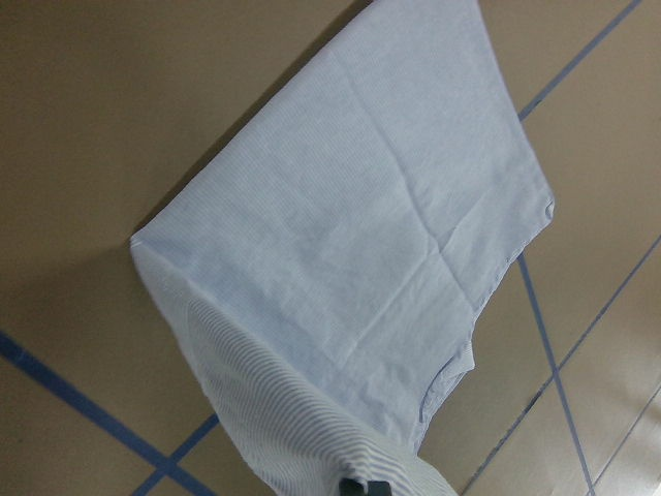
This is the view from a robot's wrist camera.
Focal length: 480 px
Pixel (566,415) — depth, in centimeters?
Approximately 73.4cm
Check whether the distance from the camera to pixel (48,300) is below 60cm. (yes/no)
Yes
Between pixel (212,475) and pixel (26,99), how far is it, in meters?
Approximately 0.283m
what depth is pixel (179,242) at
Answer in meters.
Approximately 0.302m
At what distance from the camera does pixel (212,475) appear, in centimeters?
Approximately 36.4cm
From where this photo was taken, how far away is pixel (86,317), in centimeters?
Approximately 28.7cm
